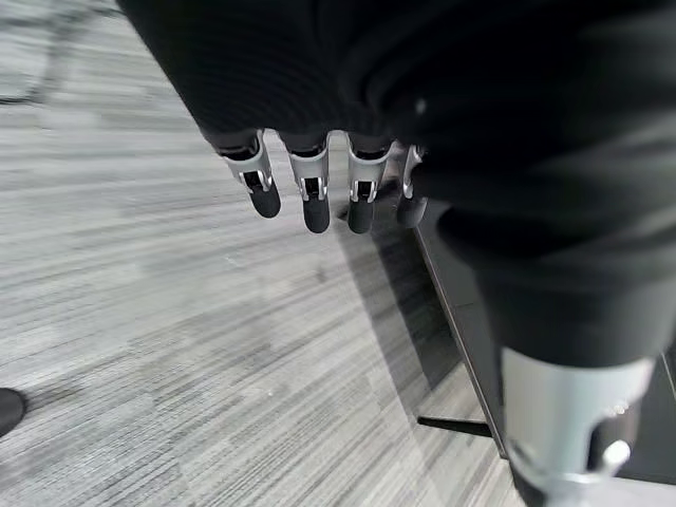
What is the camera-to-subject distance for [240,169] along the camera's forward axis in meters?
0.138

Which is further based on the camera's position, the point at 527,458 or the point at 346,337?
the point at 346,337

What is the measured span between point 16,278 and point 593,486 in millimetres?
648

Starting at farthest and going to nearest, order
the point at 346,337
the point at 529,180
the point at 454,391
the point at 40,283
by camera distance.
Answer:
the point at 454,391 → the point at 346,337 → the point at 40,283 → the point at 529,180

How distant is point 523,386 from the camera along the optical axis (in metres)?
0.066

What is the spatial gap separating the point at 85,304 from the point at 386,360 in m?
0.681

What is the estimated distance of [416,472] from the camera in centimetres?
90.0

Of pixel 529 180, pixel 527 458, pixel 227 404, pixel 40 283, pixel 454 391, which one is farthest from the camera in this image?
pixel 454 391

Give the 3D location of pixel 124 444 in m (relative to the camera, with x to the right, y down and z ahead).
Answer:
(-0.336, 0.257, 0.496)

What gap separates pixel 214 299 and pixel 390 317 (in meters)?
0.508

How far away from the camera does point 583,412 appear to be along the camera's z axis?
0.200 feet

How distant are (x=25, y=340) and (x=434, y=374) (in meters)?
0.961

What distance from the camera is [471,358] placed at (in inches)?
29.05

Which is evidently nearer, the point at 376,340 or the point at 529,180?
the point at 529,180

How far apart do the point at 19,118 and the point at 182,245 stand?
29.8 cm

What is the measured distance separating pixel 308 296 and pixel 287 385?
204 mm

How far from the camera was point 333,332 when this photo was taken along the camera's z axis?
80.6 cm

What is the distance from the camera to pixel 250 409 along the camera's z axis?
633mm

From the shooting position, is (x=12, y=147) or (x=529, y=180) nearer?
(x=529, y=180)

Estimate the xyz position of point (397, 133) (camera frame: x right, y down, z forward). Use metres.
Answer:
(0.010, -0.026, 0.061)

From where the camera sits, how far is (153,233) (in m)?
0.586

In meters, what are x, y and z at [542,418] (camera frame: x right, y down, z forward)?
(0.039, 0.029, 0.066)

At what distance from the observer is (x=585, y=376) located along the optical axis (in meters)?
0.058
